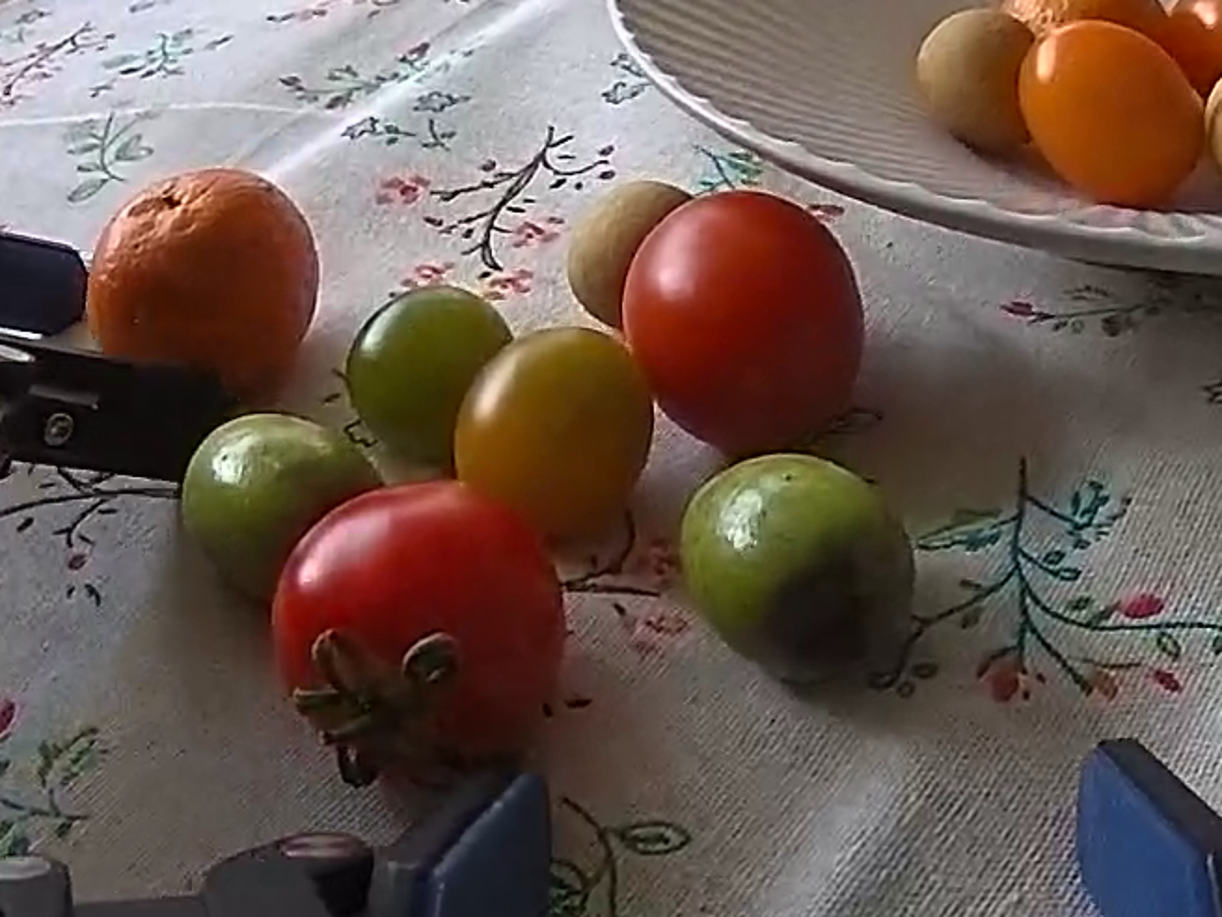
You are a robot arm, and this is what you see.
What does the green fruit at <792, 541> measure across? Report lengths in cm. Reply in plain English.
=> I'd say 2.9 centimeters.
Need to know the nearer one: the green fruit at <792, 541> or the orange fruit at <202, 263>. Reply in plain English.
=> The green fruit is in front.
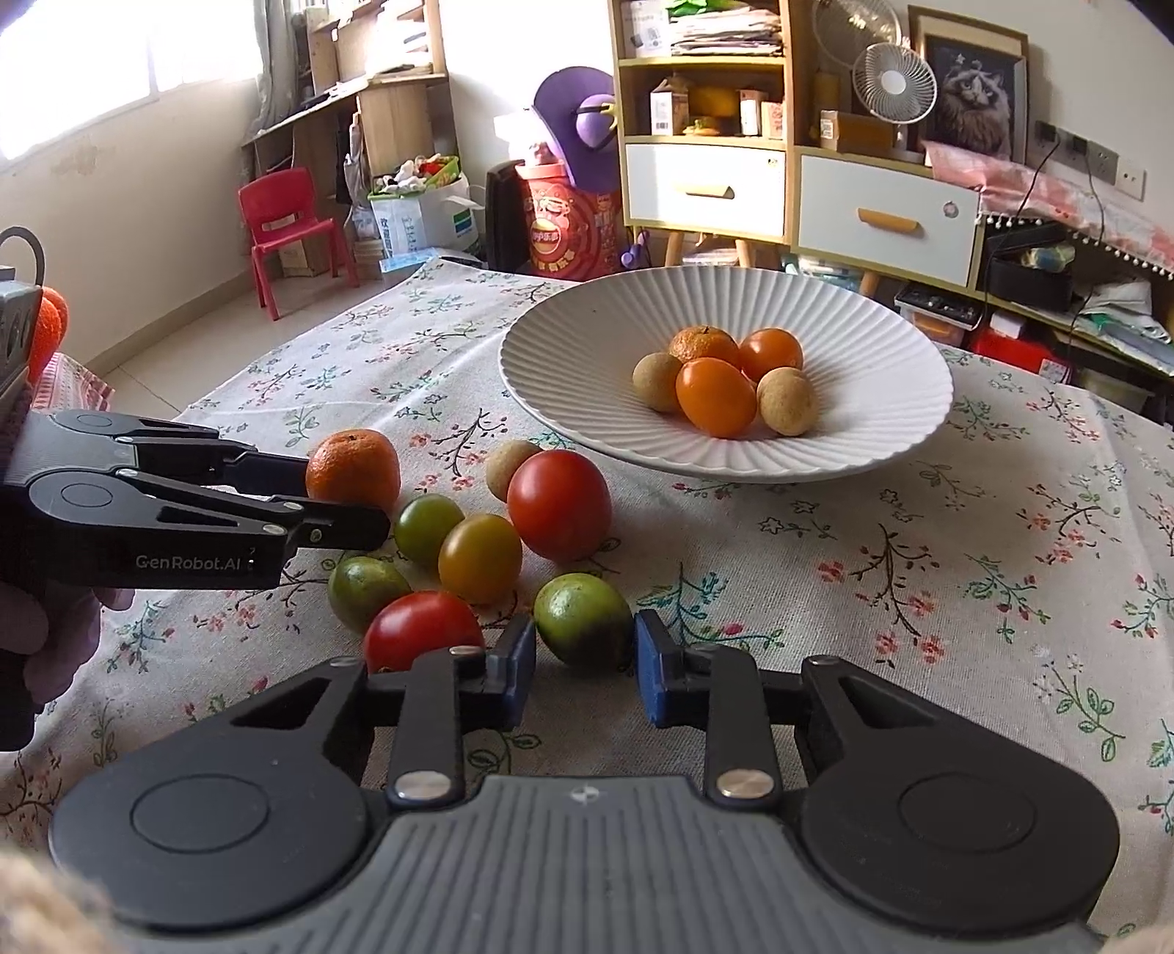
What does the orange fruit at <715, 395> measure across? Report lengths in cm. Reply in plain English.
=> I'd say 3.6 centimeters.
Need to know the nearer one: the white ribbed bowl at <569, 359> or the orange fruit at <715, 395>. Reply in plain English.
=> The orange fruit is in front.
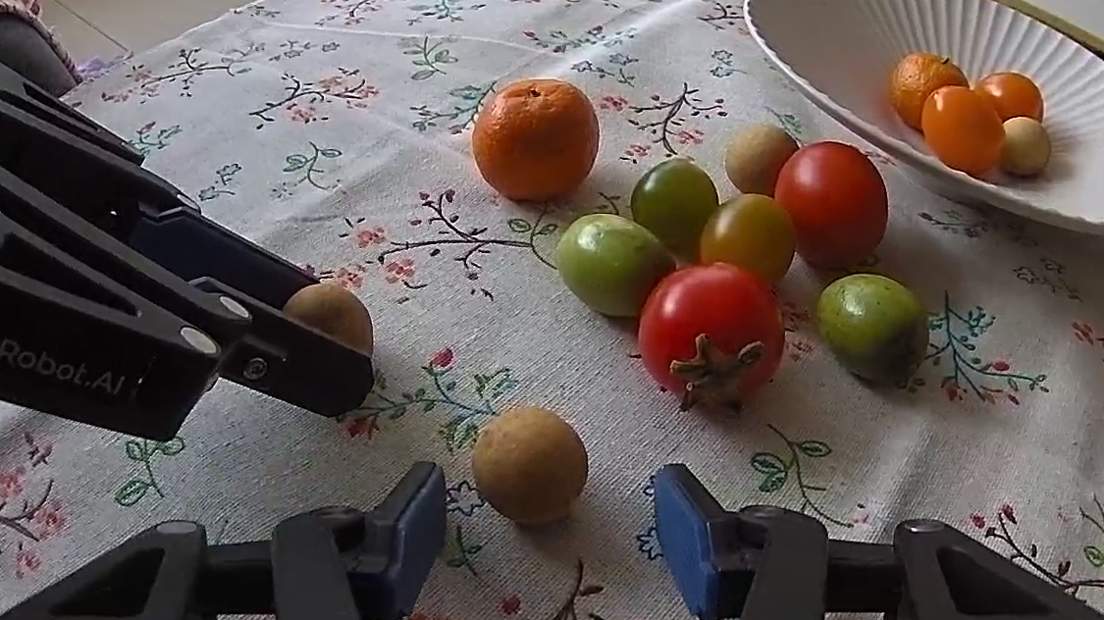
What does the small tan fruit at <530, 457> measure across? Report lengths in cm. Reply in plain English.
=> I'd say 2.4 centimeters.
Need to know the nearer one: the small tan fruit at <530, 457> or the white ribbed plate at <835, 27>. Reply in plain English.
=> The small tan fruit is in front.
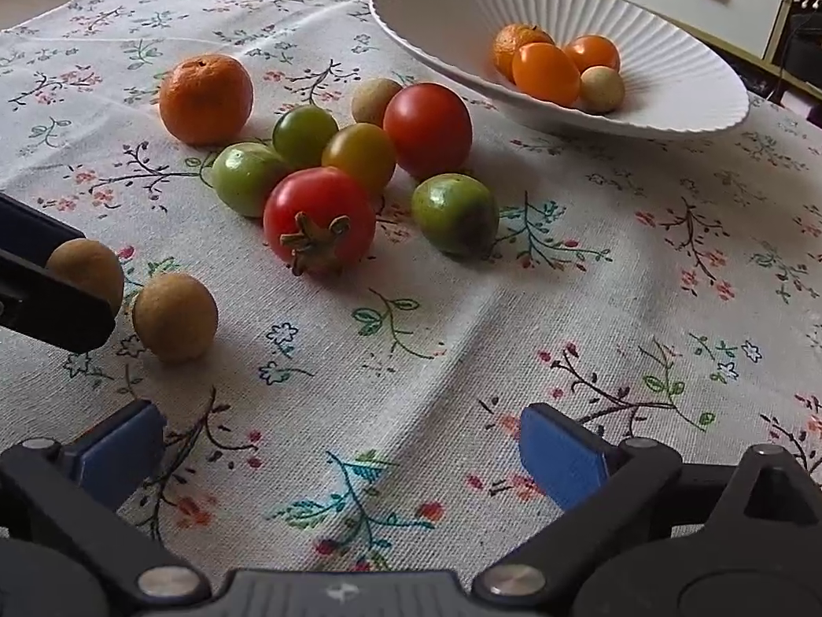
Need to know the nearer one: the white ribbed plate at <447, 18> or the small tan fruit at <176, 309>. Reply in plain English.
=> The small tan fruit is in front.
